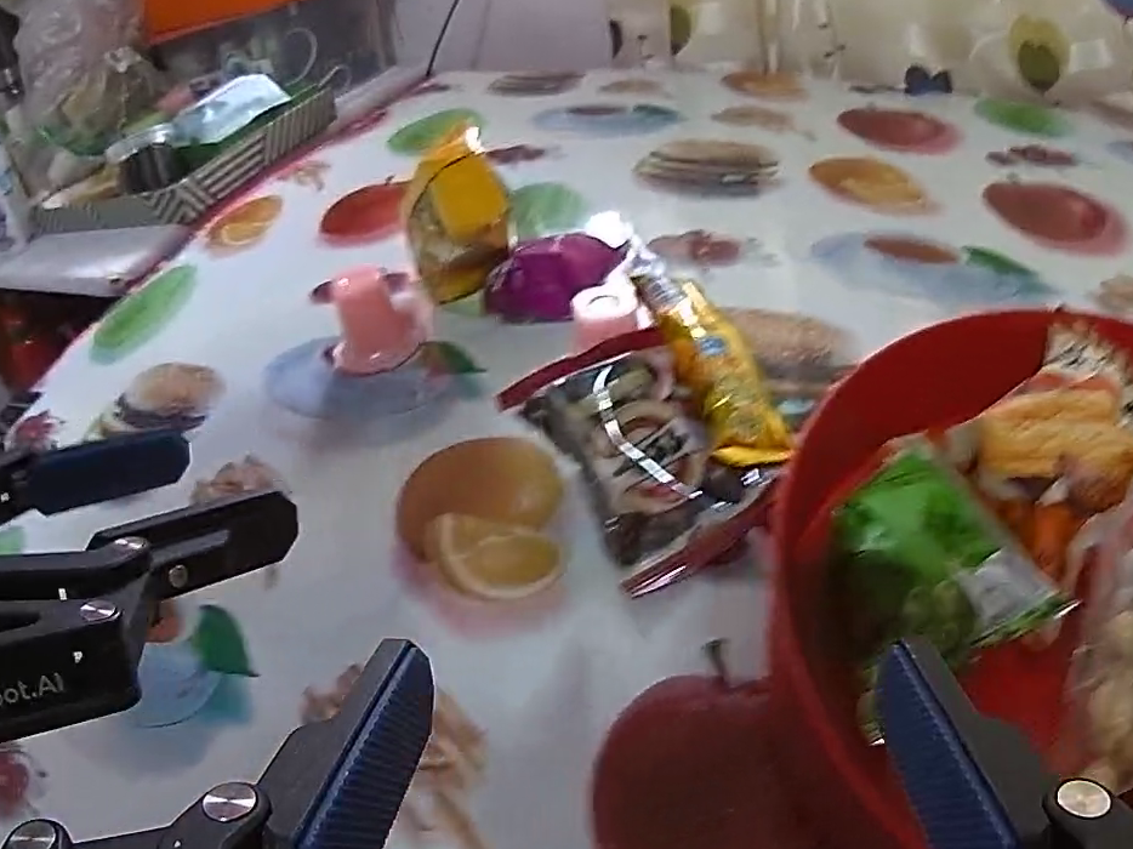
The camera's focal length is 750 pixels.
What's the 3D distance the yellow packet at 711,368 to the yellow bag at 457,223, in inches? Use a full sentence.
Measured in 3D, the distance from the yellow packet at 711,368 to the yellow bag at 457,223 is 5.3 inches.
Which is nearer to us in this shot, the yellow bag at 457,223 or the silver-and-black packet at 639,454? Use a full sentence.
When the yellow bag at 457,223 and the silver-and-black packet at 639,454 are compared by distance to the camera, the closer is the silver-and-black packet.
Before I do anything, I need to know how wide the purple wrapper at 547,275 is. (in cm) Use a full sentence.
To fit around the purple wrapper at 547,275, the fingers should spread 5.6 centimeters.
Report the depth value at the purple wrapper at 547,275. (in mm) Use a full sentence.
Along the camera's viewing axis, the purple wrapper at 547,275 is 337 millimeters out.
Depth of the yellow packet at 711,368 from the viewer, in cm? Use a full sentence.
Looking through the camera, the yellow packet at 711,368 is about 27.9 centimeters away.
